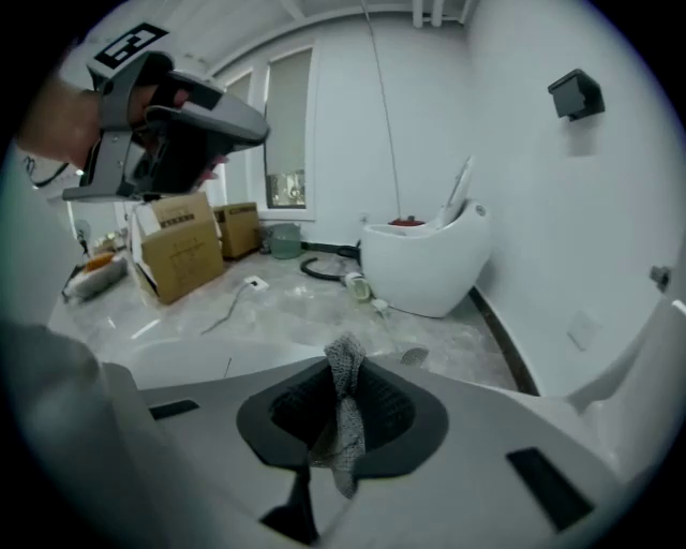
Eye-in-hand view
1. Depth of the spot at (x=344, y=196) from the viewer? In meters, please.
The distance between the lens and the spot at (x=344, y=196) is 1.56 metres.
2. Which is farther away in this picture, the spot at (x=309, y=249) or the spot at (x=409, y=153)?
For the spot at (x=309, y=249) versus the spot at (x=409, y=153), the deeper object is the spot at (x=309, y=249).
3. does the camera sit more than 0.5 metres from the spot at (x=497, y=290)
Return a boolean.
True
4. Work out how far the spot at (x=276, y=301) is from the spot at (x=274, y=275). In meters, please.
The actual distance between the spot at (x=276, y=301) and the spot at (x=274, y=275) is close to 0.40 metres.
